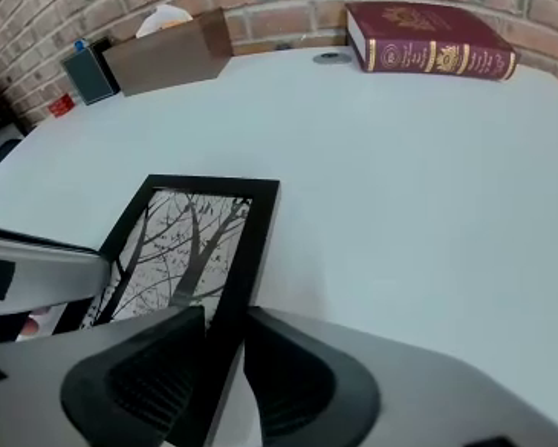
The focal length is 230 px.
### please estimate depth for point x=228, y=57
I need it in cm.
34.2 centimeters

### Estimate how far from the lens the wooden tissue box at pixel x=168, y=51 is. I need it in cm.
26.4 centimeters

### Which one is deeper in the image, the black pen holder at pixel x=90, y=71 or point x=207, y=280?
the black pen holder at pixel x=90, y=71

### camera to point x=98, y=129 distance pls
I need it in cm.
27.6 centimeters

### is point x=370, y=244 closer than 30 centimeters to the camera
yes

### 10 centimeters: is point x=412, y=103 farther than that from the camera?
yes

